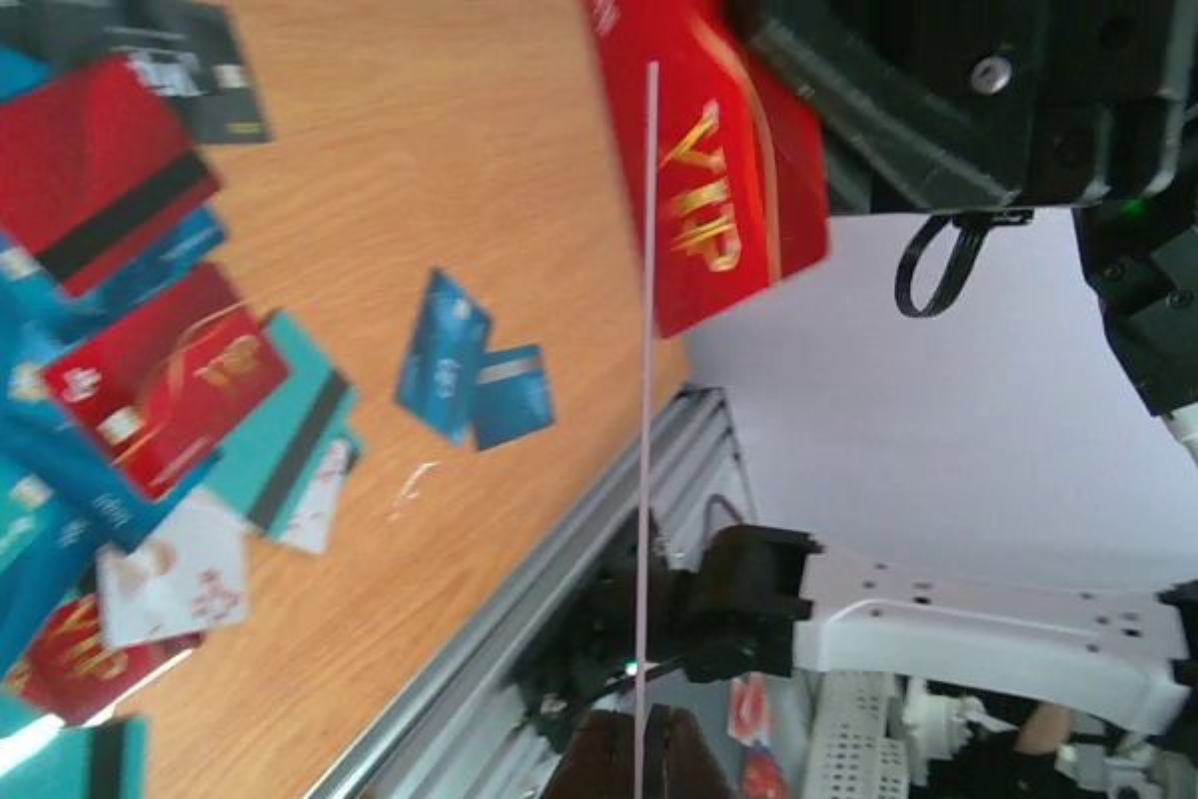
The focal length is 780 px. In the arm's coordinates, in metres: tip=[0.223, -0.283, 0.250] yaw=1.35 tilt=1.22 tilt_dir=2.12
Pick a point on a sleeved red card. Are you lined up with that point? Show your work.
Sleeved red card: pixel (104, 170)
Where the gripper would land, going straight down: left of the image
Gap right in the image ~ 0.032 m
Gap up in the image ~ 0.176 m
Image right, in the arm's axes = (cos(yaw), sin(yaw)) = (cos(1.35), sin(1.35)) = (0.219, 0.976)
Image up, in the arm's axes = (-sin(yaw), cos(yaw)) = (-0.976, 0.219)
Move = gap right * image right + gap up * image up = 0.032 * (0.219, 0.976) + 0.176 * (-0.976, 0.219) = (-0.165, 0.070) m
Goal = tip + move = (0.223, -0.283) + (-0.165, 0.070) = (0.058, -0.213) m
Distance to move = sqrt((-0.165)**2 + 0.070**2) = 0.179 m
Lined up (within 0.02 m)? 0.179 >= 0.02, so no
